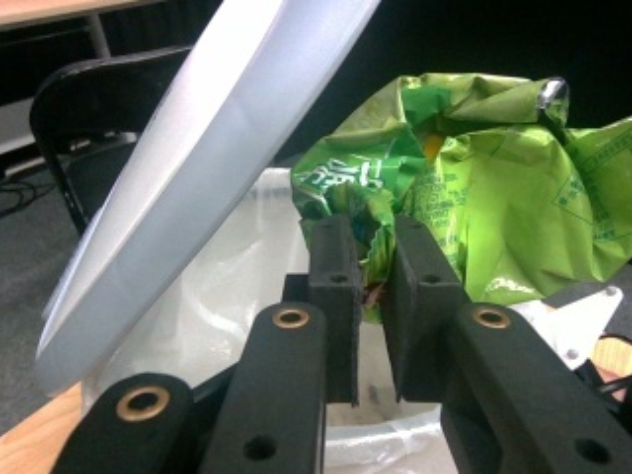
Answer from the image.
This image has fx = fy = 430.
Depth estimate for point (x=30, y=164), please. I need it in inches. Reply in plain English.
The camera is separated from point (x=30, y=164) by 73 inches.
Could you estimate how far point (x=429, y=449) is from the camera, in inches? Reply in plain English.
Measured from the camera, point (x=429, y=449) is 6 inches away.
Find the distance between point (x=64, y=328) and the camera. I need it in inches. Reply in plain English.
Point (x=64, y=328) appears at a camera distance of 5 inches.
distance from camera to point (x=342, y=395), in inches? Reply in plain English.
In this image, the depth of point (x=342, y=395) is roughly 3 inches.
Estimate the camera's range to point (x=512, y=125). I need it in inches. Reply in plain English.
The estimated depth of point (x=512, y=125) from the camera is 5 inches.
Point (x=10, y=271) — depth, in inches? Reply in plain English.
The z-distance from the camera to point (x=10, y=271) is 55 inches.
